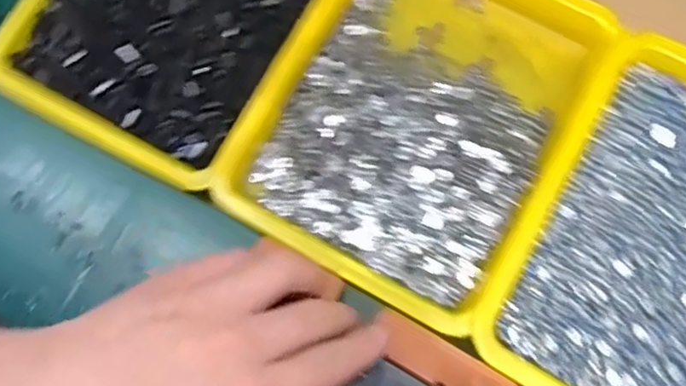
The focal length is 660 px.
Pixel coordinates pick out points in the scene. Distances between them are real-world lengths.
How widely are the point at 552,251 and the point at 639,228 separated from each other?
5.0cm

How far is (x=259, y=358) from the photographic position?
287 millimetres

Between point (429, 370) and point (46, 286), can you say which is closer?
point (429, 370)

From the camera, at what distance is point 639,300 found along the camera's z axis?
1.181 ft

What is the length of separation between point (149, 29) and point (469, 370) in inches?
10.88

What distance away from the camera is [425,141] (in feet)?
1.306

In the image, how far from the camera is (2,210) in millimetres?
401

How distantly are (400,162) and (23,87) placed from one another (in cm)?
23.1

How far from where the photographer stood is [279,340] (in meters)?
0.297

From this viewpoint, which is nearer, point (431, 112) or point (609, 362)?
point (609, 362)

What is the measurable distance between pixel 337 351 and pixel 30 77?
9.97 inches

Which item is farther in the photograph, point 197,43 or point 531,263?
point 197,43

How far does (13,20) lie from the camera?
1.323 feet

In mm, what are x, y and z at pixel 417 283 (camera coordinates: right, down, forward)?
(43, 52, 383)

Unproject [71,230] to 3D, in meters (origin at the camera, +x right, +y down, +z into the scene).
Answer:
(-0.166, 0.023, 0.398)

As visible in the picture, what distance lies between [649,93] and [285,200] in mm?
227

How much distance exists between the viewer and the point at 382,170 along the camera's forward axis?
0.395 meters

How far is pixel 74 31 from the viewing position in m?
0.405

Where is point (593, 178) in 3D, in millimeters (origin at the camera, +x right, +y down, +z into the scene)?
(145, -9, 386)

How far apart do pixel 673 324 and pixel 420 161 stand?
160 millimetres

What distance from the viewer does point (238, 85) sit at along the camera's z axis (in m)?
0.400
